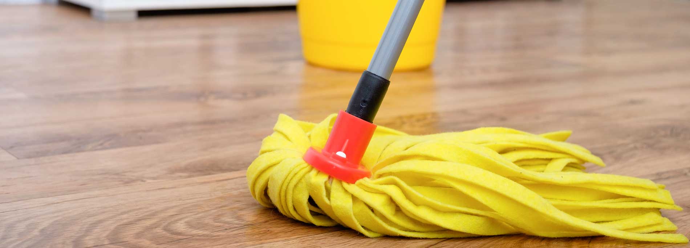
Before the grasp: does the black rubber grip at 368,96 fit within a 10 mm grip aperture? Reply YES or NO.
NO.
Let's figure out how wide the red mop clamp at 344,149 is. Measure in millimeters. Leave out the unit.
58
Work out how far the red mop clamp at 344,149 is from the black rubber grip at 368,96. Measure in millimeters. Leave out the unit.
54
Length of the black rubber grip at 368,96? Measure in millimeters. Leave out the unit.
41
